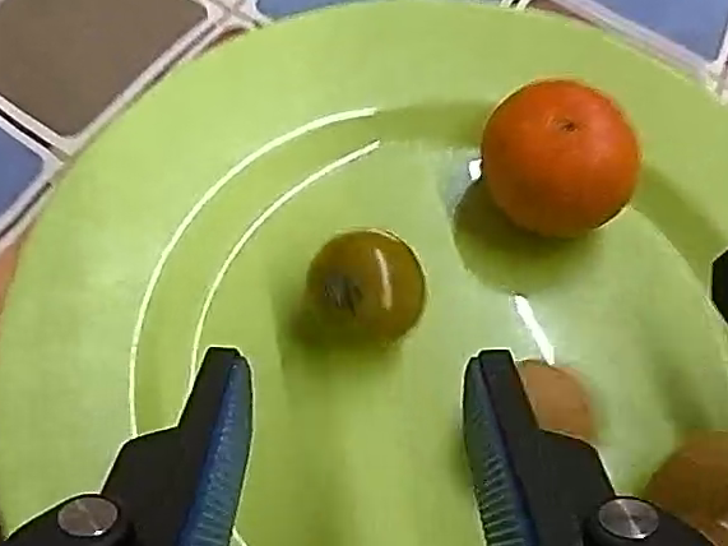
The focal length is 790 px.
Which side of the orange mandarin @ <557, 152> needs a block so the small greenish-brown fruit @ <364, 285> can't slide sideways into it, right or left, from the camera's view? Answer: Left.
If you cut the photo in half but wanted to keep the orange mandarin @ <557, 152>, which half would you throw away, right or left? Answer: Left.
